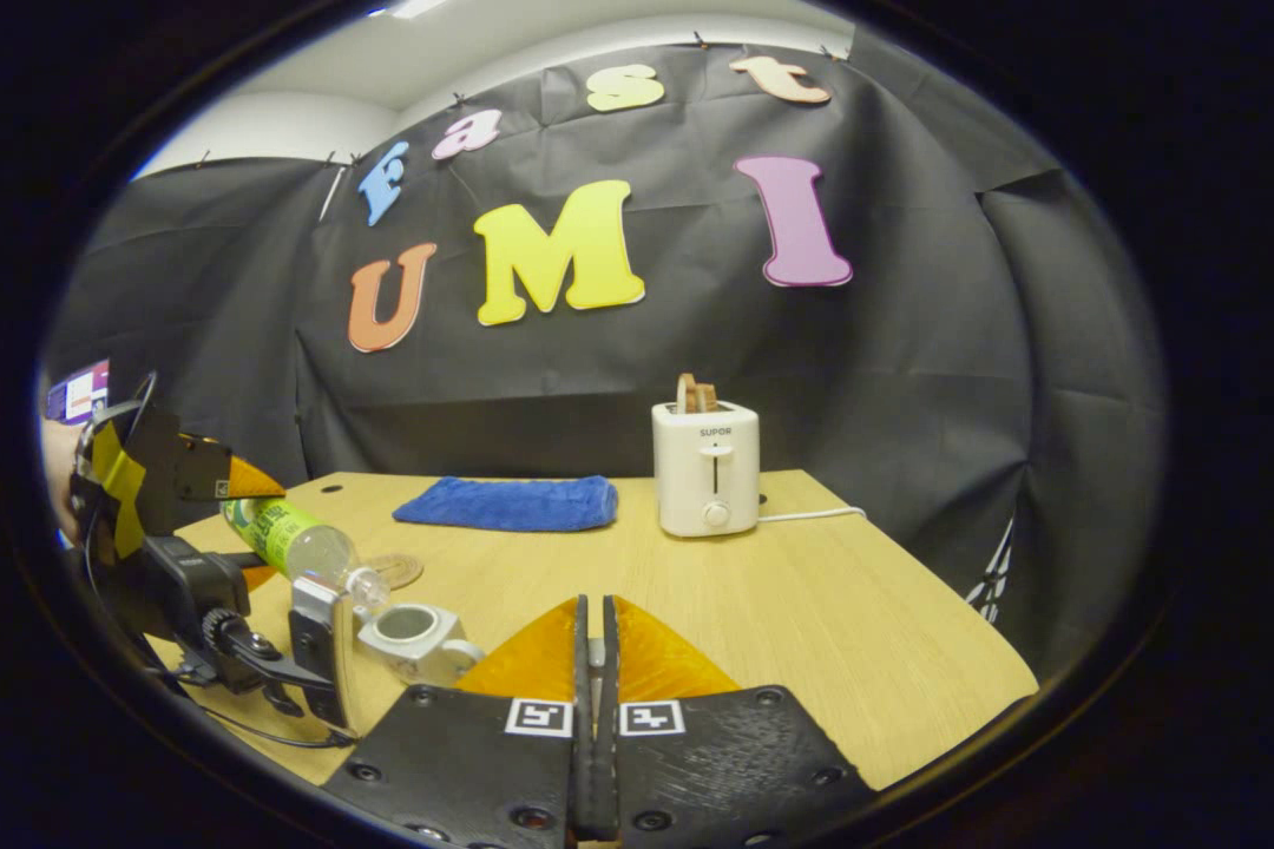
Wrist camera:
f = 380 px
Query: If some code reports x(the white toaster) < x(the white teapot) for this photo, which way across the image, left or right, does its x-axis run?
A: left
B: right
Result: A
Query: If the image were mistakenly rotated a full 360 degrees, which side of centre would the white teapot land on, left or right?
A: right
B: left
Result: B
Query: If the white toaster and the white teapot were slid sideways until both sat on one line of sight from the camera, which would be hidden behind the other, the white teapot or the white toaster?
A: the white teapot
B: the white toaster
Result: B
Query: If you slide a card upward over the picture from the bottom, which of the white toaster or the white teapot disappears later?
A: the white teapot
B: the white toaster
Result: B
Query: Suppose the round coaster at (395, 571) gets flicked horizontally so it crosses the whole picture before leaving. Does it go right or left?
A: left
B: right
Result: B
